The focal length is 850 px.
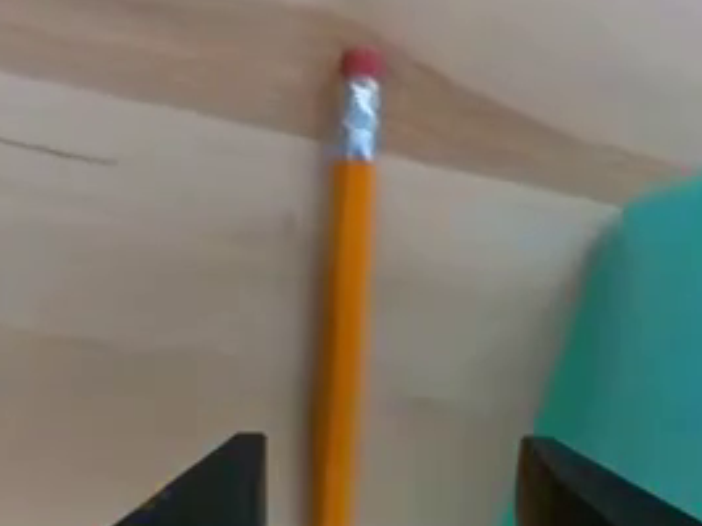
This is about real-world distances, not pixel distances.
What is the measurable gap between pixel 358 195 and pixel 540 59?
1.70 inches

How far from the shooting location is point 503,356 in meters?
0.16

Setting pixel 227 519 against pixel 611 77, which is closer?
pixel 227 519

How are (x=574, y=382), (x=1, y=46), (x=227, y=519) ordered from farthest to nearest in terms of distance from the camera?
1. (x=574, y=382)
2. (x=1, y=46)
3. (x=227, y=519)

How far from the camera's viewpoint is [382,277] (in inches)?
6.28

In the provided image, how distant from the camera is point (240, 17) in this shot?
6.02 inches

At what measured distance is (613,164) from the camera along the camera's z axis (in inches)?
6.55

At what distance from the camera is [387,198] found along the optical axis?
15.9 centimetres

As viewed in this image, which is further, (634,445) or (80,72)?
(634,445)

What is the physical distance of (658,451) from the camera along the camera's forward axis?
17.1cm

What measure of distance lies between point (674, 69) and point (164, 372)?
0.11 meters

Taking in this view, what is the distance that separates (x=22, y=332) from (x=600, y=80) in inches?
4.58

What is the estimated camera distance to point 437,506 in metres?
0.16

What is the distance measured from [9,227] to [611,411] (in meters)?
0.12

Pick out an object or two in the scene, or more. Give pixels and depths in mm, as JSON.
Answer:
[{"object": "red eraser", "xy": [361, 64], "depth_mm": 156}]

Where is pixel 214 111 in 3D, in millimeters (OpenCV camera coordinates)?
(-24, -26, 153)

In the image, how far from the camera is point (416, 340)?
0.16 m

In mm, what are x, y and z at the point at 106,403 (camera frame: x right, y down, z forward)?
(-44, 25, 151)
